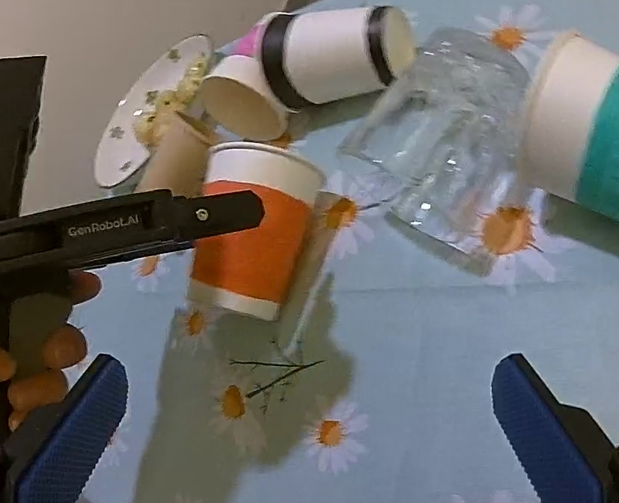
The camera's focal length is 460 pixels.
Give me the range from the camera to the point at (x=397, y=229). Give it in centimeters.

25.0

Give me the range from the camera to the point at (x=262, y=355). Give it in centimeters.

27.2

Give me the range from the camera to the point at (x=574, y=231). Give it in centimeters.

18.6

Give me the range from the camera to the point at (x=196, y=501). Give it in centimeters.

25.3

